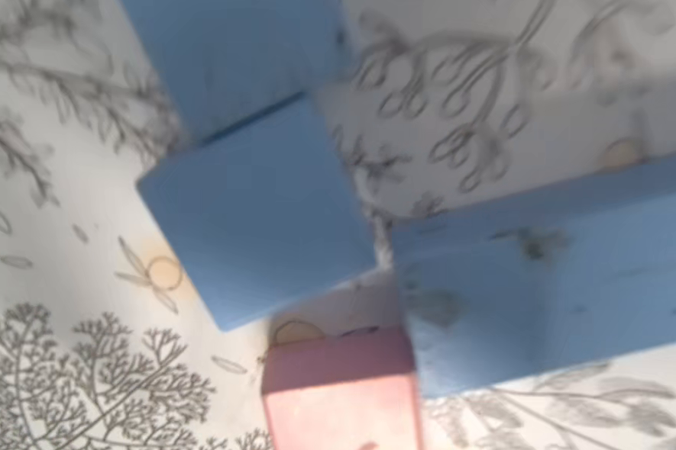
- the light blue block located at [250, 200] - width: 3 cm.
